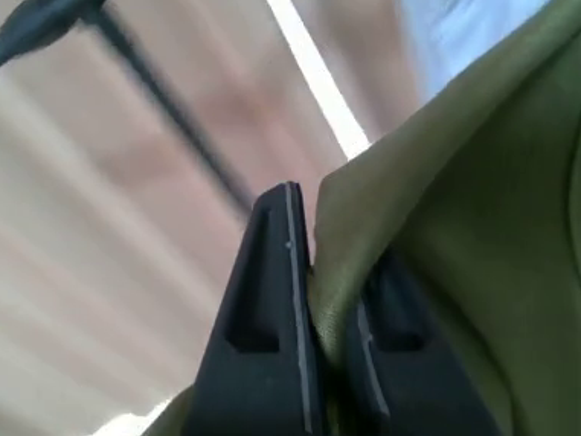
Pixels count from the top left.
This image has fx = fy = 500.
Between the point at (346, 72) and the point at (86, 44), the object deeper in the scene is the point at (346, 72).
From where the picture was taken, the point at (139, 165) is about 75 centimetres away.
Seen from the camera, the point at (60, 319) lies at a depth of 104 centimetres.
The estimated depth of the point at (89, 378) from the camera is 123 centimetres.
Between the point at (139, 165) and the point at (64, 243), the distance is 24 centimetres.
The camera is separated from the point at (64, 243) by 87 centimetres.
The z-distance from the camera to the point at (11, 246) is 86 centimetres.
